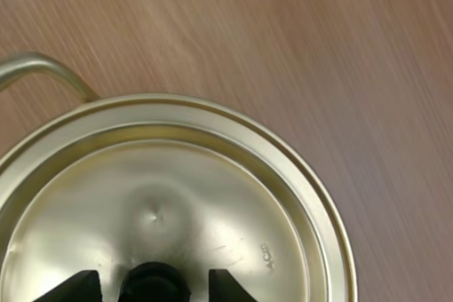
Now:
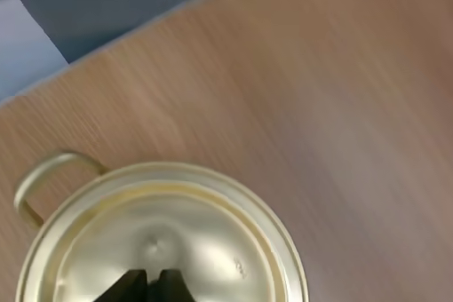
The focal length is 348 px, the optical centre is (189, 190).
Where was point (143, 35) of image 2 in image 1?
out of view
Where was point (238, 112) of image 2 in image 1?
[276, 53]
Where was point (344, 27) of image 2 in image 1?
out of view
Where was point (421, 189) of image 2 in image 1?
out of view
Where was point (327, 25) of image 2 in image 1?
out of view
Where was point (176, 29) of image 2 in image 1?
out of view
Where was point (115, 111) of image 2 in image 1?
[117, 30]
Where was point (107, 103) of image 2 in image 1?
[108, 18]
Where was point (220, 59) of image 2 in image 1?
out of view
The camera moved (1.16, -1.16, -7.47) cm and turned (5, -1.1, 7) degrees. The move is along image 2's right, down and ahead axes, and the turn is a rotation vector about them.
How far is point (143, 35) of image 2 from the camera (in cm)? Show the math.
In image 1: out of view, so can't triangulate
Depth ~ 34.8 cm
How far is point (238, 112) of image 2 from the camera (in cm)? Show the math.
In image 1: (276, 53)
Lens distortion: small
Corrected for the turn = (276, 53) rotated by (-5, 1.1, -7) degrees = (265, 77)
Disparity in y = 77 - 112 = -35 px
Pixels from centre = 77 - 190 = -113 px
Depth = (focal length * move down - pixels from centre * move ahead) / disparity = (348 * (-1.16) - (-113) * (-7.47)) / (-35) = (-403.68 - 844.11) / (-35) = -1247.79 / (-35) = 35.7 cm
